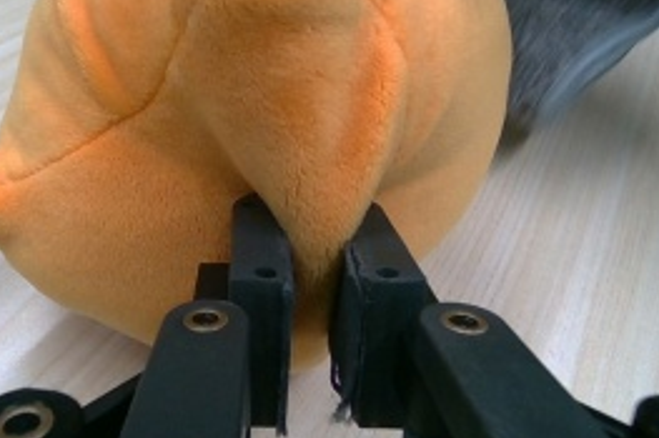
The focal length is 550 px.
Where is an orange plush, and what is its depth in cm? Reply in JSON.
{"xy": [269, 48], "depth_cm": 7.9}
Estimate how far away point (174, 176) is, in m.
0.10
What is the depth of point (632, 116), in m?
0.26
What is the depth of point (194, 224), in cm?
10.0
